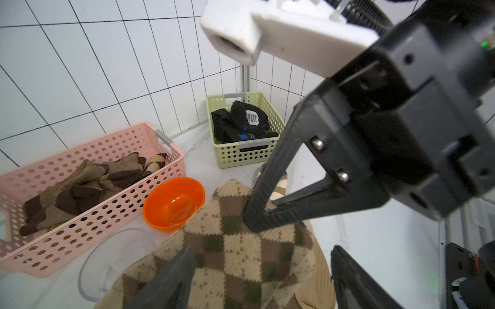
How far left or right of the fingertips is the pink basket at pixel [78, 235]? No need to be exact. left by 30 centimeters
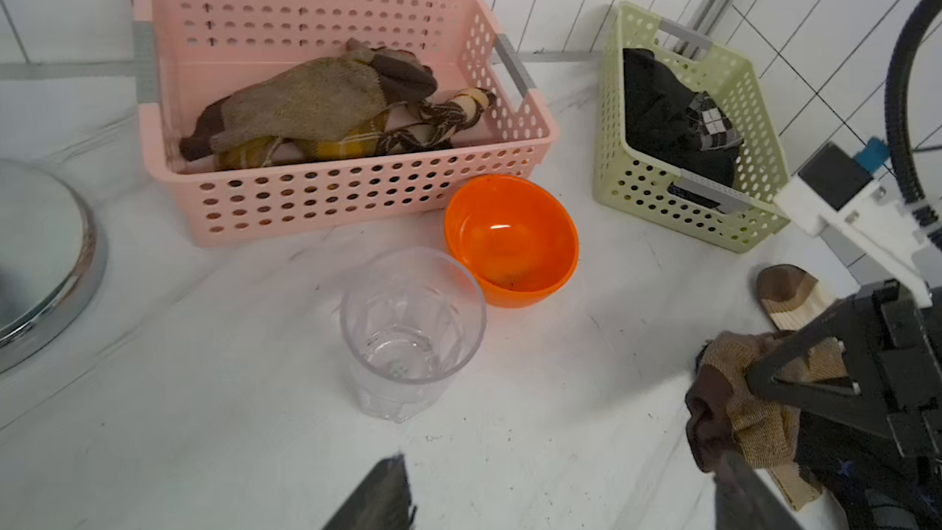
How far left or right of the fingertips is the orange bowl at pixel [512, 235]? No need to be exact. left by 3 centimeters
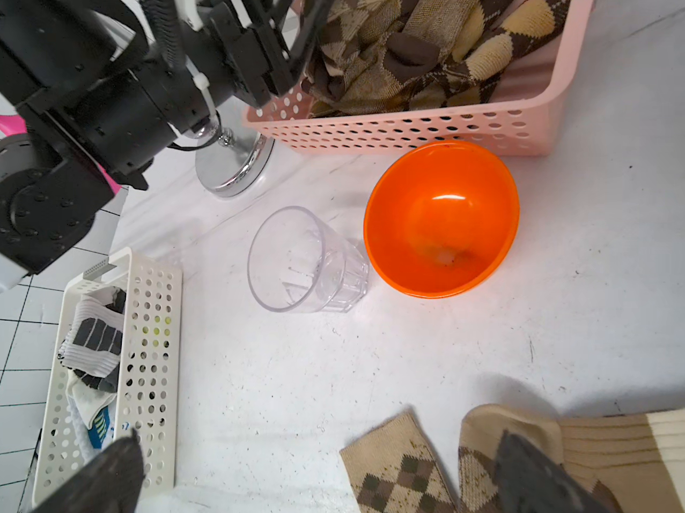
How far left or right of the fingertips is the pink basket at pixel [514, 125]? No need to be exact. right by 13 centimeters
